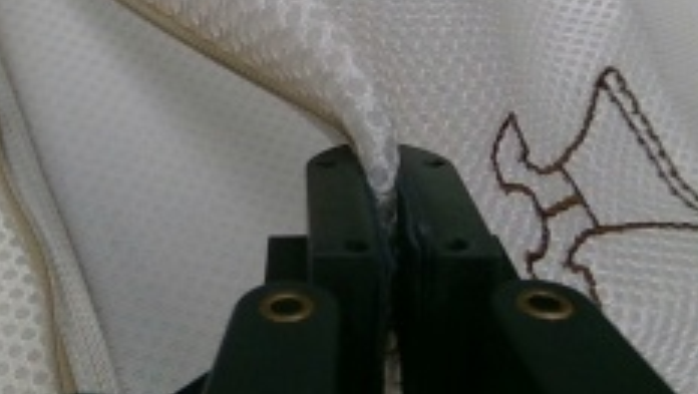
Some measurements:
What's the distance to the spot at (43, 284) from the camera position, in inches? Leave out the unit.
5.8
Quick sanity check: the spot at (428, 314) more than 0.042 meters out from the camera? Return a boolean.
True
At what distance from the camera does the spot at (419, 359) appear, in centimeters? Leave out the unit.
8.5
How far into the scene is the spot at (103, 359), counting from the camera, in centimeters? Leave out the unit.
14.8
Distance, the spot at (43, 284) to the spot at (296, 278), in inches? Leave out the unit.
3.4
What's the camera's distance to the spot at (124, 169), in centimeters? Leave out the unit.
16.5
